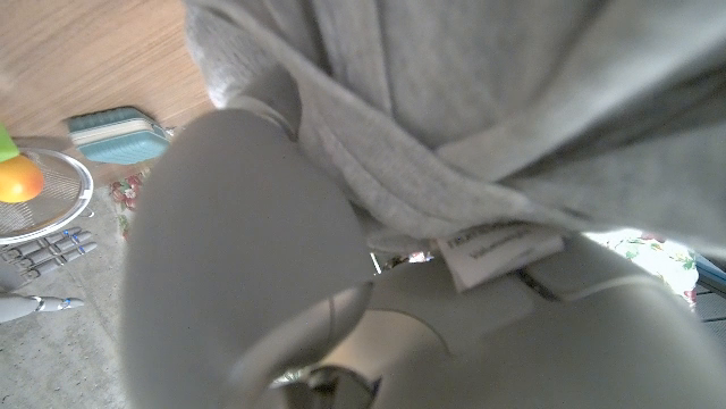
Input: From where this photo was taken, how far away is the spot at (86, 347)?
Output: I'd estimate 62.1 centimetres.
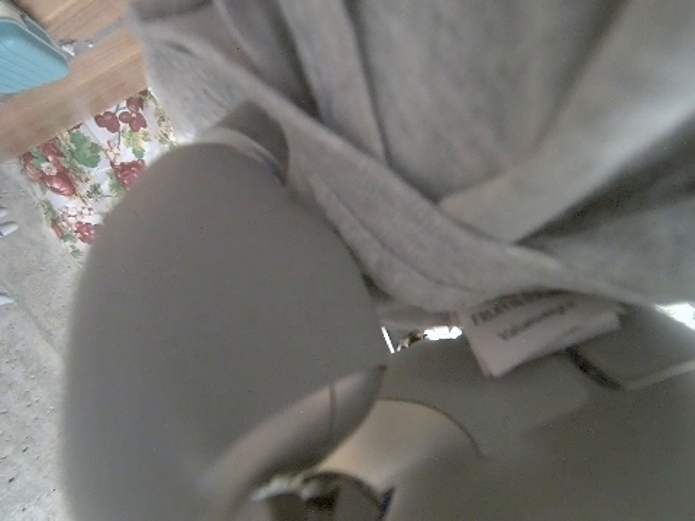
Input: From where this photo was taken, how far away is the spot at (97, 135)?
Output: I'd estimate 74.3 centimetres.
